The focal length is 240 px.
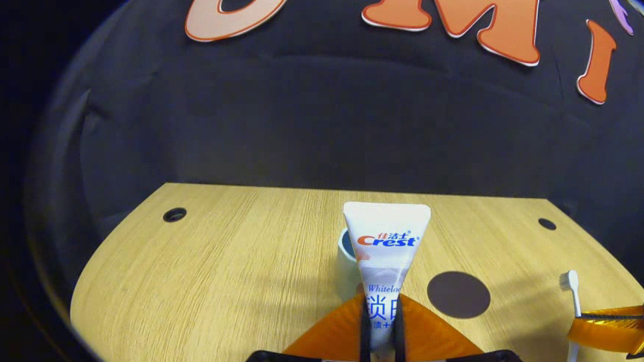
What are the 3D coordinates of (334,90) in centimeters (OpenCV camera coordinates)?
(1.7, -19.9, 43.2)

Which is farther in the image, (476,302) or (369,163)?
(369,163)

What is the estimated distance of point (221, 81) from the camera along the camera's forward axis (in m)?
0.439

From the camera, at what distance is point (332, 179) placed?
0.542 meters

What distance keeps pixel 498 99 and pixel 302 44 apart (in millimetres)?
422

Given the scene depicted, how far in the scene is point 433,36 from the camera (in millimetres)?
342

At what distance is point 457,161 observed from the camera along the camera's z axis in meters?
0.473

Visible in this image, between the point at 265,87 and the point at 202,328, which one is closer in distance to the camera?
the point at 202,328

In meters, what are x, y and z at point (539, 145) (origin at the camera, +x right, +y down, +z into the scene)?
(0.541, -0.123, 0.409)

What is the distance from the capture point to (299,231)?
0.434 m

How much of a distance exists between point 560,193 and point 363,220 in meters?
0.798

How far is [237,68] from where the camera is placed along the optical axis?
16.66 inches

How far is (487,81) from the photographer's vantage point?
0.361m

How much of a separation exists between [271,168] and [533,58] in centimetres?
66.7

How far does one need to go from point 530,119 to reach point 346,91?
0.440 meters

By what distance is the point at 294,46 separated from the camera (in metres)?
0.390

